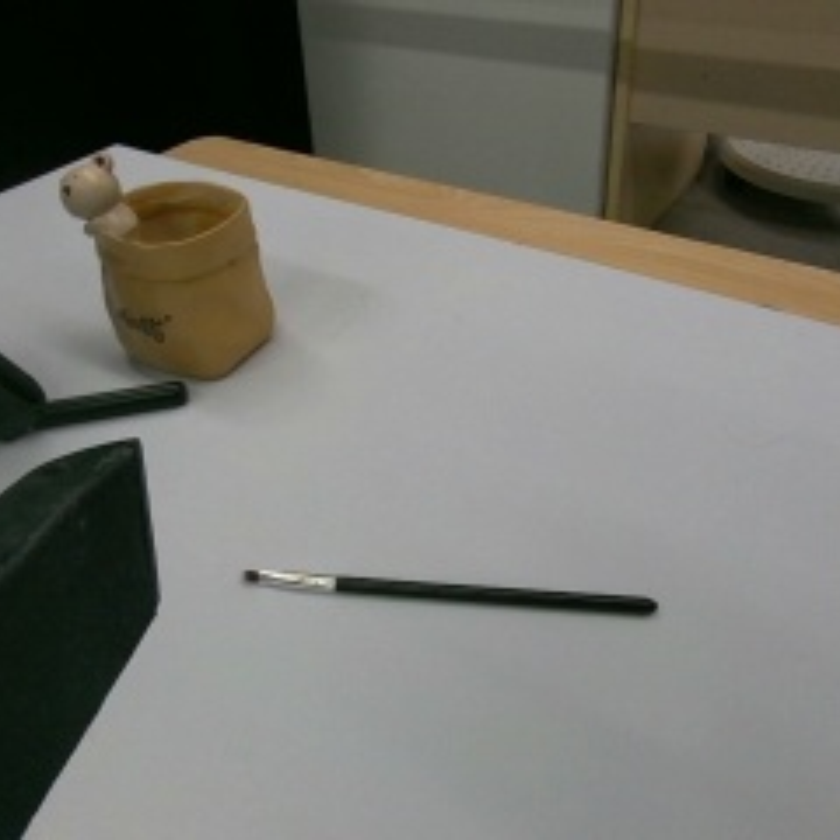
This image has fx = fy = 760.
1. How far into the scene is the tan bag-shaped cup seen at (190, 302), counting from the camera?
35.8 cm
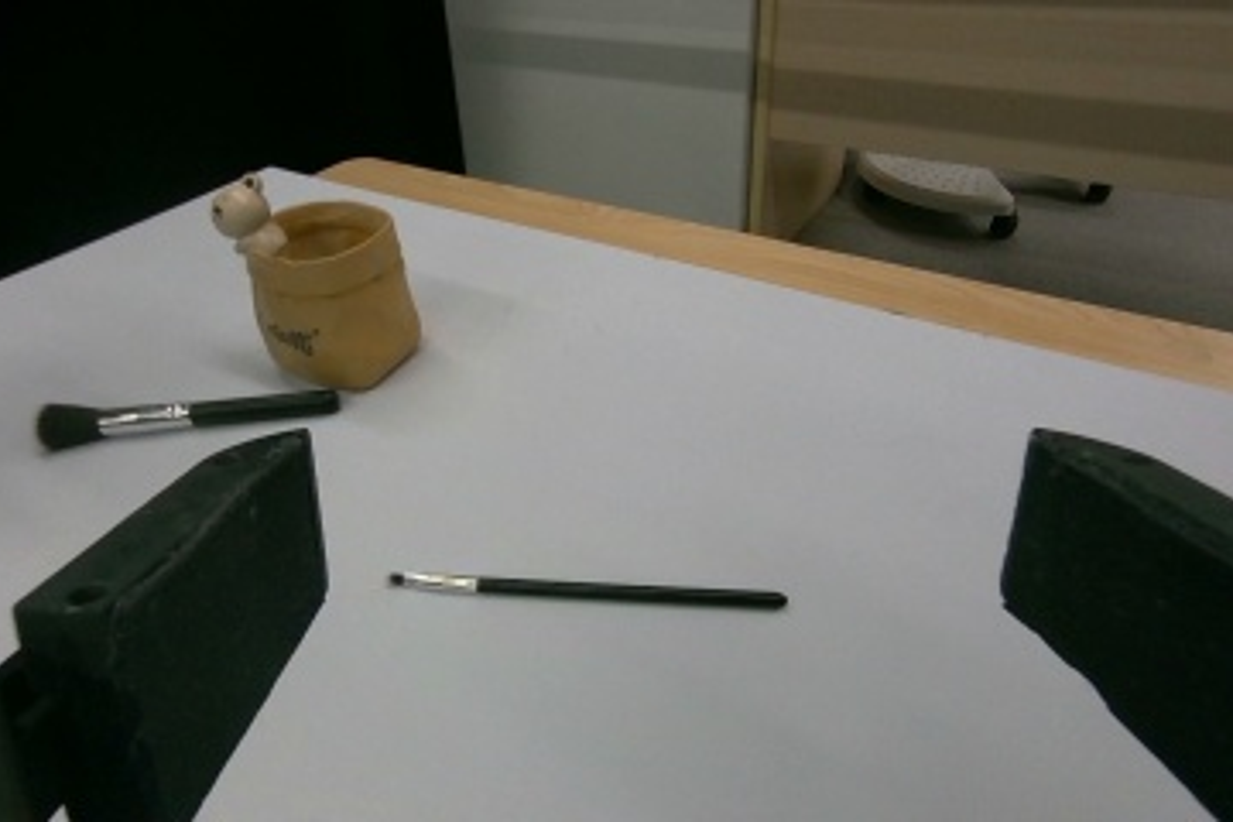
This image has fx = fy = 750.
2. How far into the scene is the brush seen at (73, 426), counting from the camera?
36.4 cm
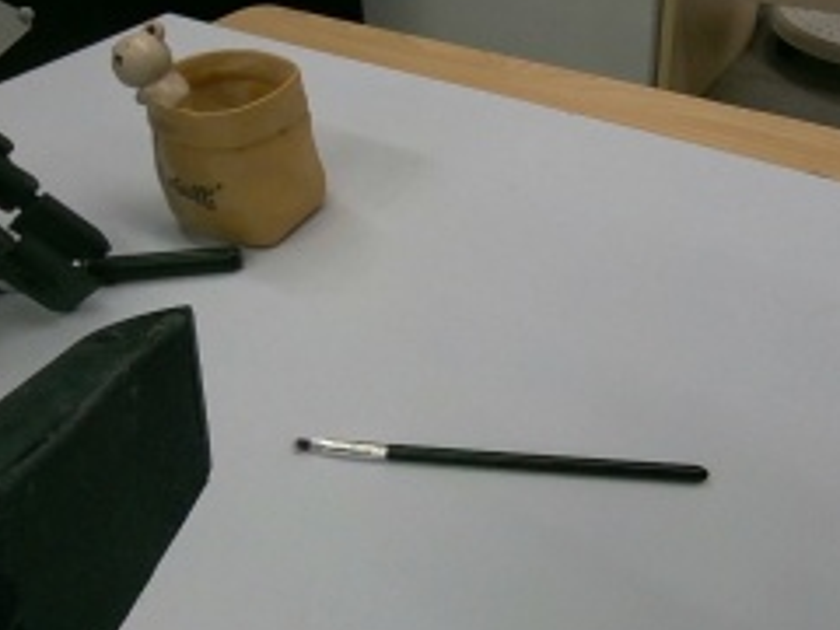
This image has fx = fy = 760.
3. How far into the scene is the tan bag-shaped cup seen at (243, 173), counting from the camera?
35.8 cm
